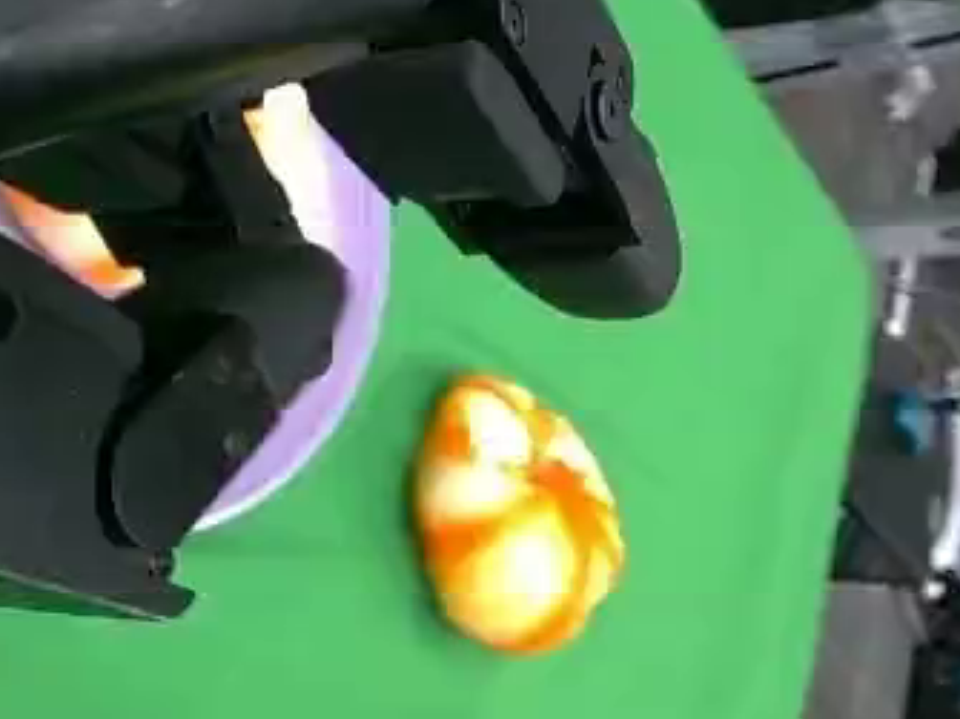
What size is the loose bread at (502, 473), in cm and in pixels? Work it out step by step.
Actual size ≈ 10.6 cm
Edge pixels: (476, 375), (549, 649)
Size in pixels = √((549 - 476)² + (649 - 375)²) = 284 px
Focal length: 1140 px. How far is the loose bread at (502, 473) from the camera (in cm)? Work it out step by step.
Distance from the camera = focal length × actual size / size in pixels = 1140 × 10.6 / 284 = 42.5 cm
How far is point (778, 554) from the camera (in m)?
0.641
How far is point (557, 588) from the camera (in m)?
0.411
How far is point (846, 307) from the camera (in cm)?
74.0
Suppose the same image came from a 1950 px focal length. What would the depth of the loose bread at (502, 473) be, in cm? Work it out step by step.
Distance from the camera = focal length × actual size / size in pixels = 1950 × 10.6 / 284 = 72.8 cm
